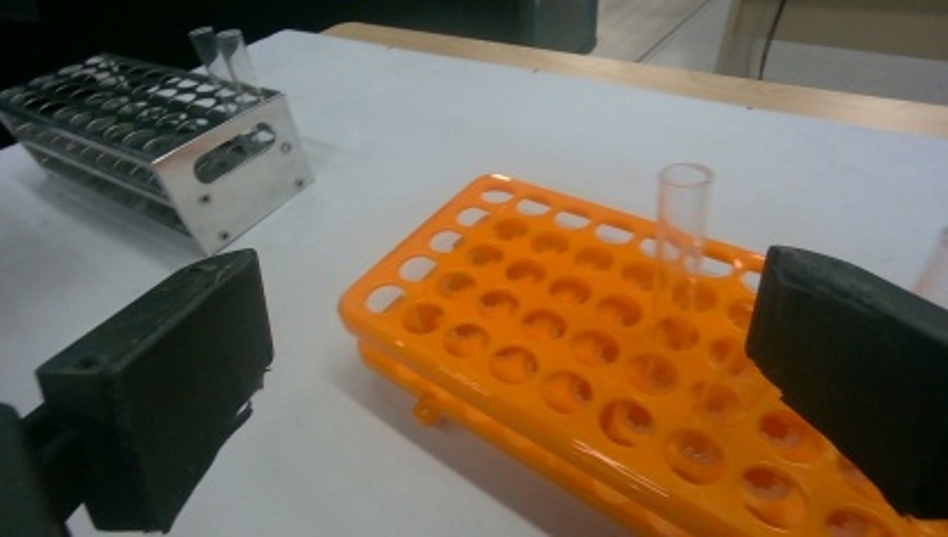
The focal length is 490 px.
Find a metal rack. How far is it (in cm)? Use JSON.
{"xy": [168, 135], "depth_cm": 30.3}
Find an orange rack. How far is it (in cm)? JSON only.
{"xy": [537, 325], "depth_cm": 19.9}
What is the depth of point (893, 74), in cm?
137.5
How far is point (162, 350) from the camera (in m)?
0.06
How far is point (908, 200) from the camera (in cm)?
29.7
